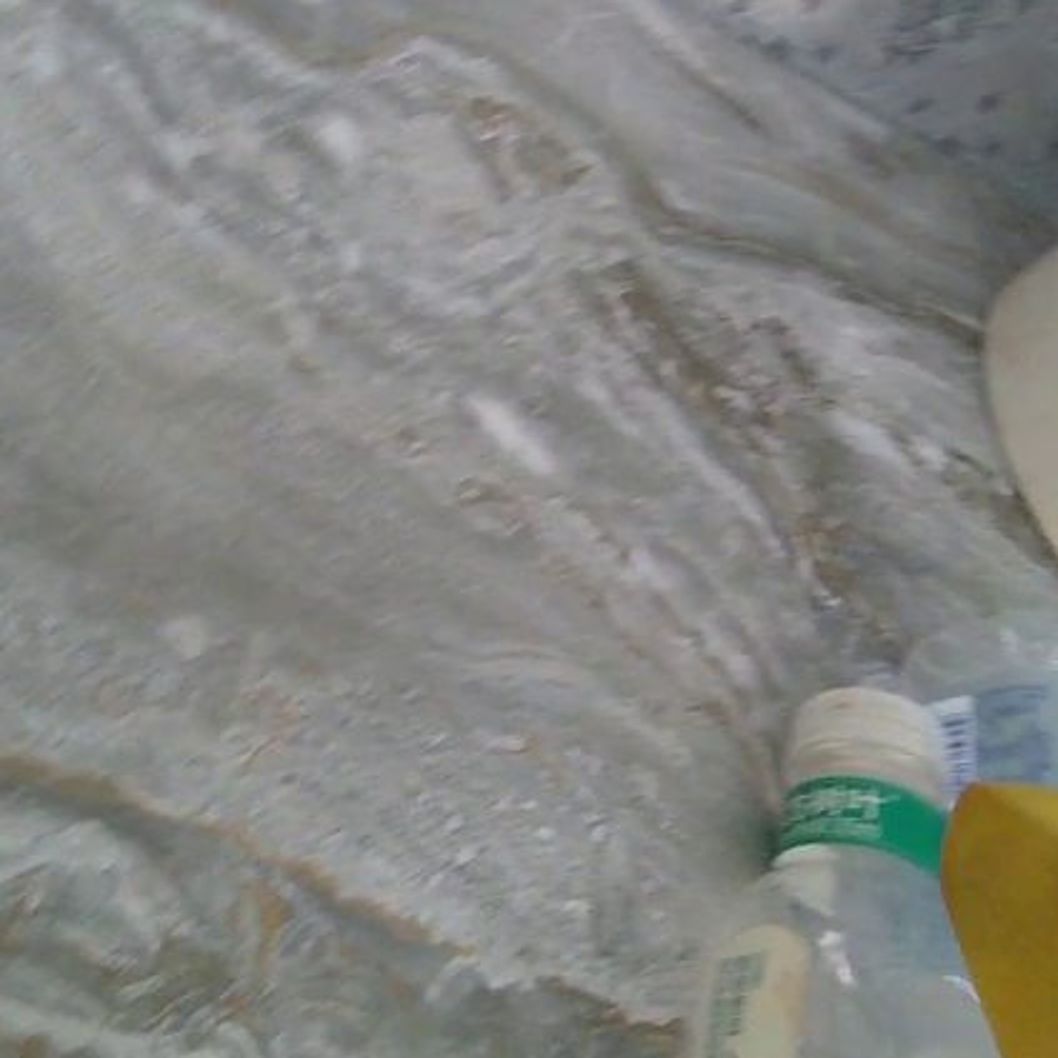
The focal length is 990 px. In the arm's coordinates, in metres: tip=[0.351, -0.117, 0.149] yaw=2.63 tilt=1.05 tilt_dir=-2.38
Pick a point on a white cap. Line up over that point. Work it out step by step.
White cap: at (864, 734)
Where the gripper would land: (157, 949)
Gap right in the image ≈ 0.166 m
Gap up in the image ≈ 0.054 m
Image right, in the arm's axes = (cos(yaw), sin(yaw)) = (cos(2.63), sin(2.63)) = (-0.872, 0.490)
Image up, in the arm's axes = (-sin(yaw), cos(yaw)) = (-0.490, -0.872)
Move = gap right × image right + gap up × image up = 0.166 × (-0.872, 0.490) + 0.054 × (-0.490, -0.872) = (-0.171, 0.034) m
Goal = tip + move = (0.351, -0.117) + (-0.171, 0.034) = (0.180, -0.083) m
Distance to move = √((-0.171)² + 0.034²) = 0.174 m
Lined up before the move (within 0.02 m)? 0.174 ≥ 0.02, so no
